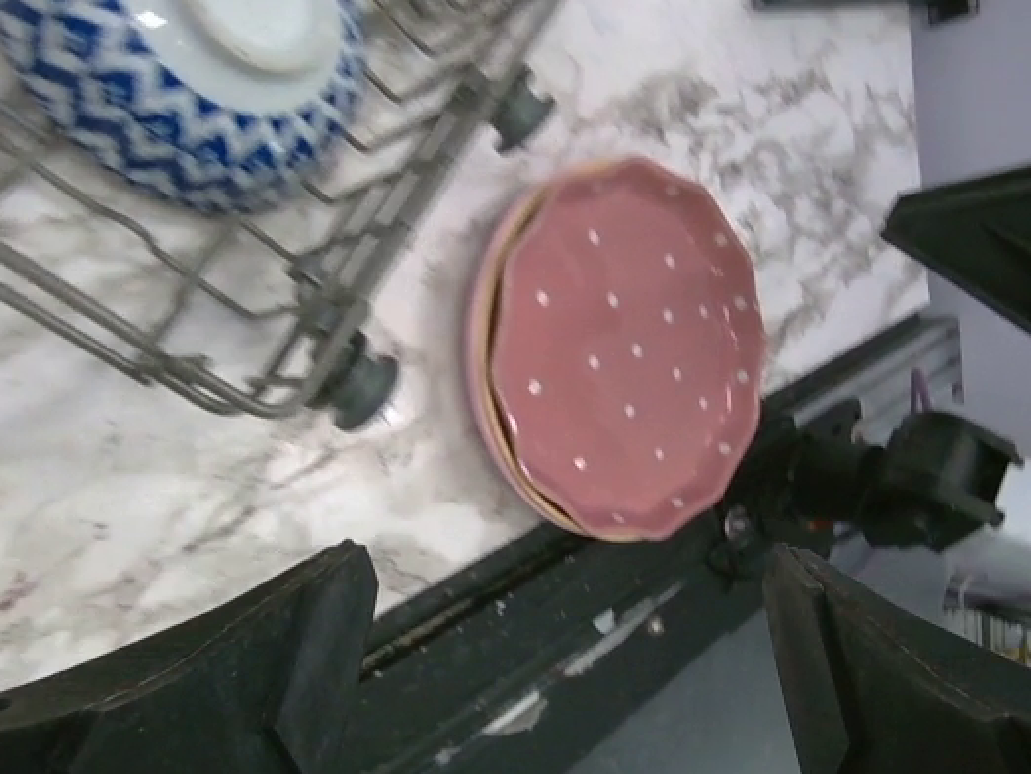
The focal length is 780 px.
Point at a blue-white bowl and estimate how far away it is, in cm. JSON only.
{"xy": [212, 91], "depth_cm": 23.5}
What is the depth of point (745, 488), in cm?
54.8
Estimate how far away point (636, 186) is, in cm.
40.3
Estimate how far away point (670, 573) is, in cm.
51.1
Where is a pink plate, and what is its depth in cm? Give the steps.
Position in the image: (629, 344)
Opposite edges: (609, 529), (648, 160)
Size in the image = √((648 - 609)² + (529 - 160)²) = 371 px
Physical size ≈ 19.1 cm
Depth = focal length × physical size / size in the image = 780 × 19.1 / 371 = 40.2 cm
